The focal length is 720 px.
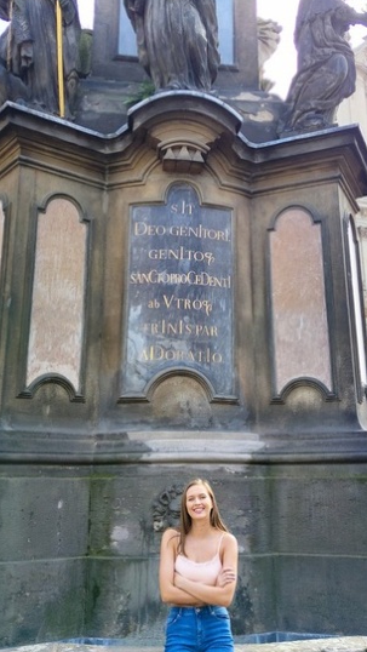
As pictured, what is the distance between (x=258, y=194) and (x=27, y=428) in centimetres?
289

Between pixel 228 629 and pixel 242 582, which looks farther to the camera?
pixel 242 582

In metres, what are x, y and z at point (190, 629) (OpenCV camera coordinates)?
(0.04, 1.48, 3.67)

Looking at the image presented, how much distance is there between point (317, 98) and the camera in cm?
669

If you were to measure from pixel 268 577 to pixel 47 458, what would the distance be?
1.83 m

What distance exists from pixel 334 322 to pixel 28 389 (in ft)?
8.26

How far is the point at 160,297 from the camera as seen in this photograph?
6.02 m

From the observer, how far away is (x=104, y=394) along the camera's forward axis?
5925mm

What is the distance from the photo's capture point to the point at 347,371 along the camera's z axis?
230 inches

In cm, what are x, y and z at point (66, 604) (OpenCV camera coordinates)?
(-82, 193, 522)

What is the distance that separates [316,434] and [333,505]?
1.84 feet

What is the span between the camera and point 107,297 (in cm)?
611

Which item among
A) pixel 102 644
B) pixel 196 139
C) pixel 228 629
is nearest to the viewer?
pixel 228 629

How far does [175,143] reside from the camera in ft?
19.7

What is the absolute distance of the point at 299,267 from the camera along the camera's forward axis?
622 centimetres

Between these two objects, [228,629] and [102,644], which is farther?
[102,644]

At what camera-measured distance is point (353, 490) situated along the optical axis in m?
5.40

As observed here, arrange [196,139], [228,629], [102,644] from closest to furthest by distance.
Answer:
[228,629] < [102,644] < [196,139]

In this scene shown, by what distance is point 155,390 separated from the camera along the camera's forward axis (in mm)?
5870

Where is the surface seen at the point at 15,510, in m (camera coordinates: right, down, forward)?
(-1.17, 1.27, 5.15)

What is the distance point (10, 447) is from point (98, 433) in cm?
77

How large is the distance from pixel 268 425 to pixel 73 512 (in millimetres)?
1680
